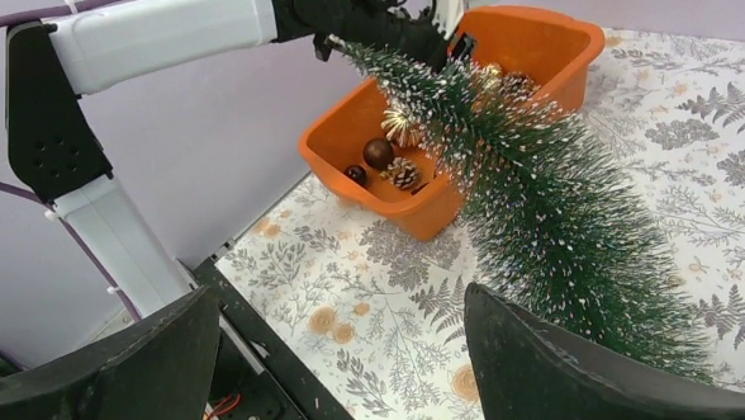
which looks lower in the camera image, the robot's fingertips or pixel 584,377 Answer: pixel 584,377
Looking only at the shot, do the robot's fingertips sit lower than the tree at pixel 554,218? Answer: yes
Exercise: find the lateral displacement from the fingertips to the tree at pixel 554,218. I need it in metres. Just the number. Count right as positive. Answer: 0.110
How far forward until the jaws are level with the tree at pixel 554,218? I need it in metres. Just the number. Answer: 0.089
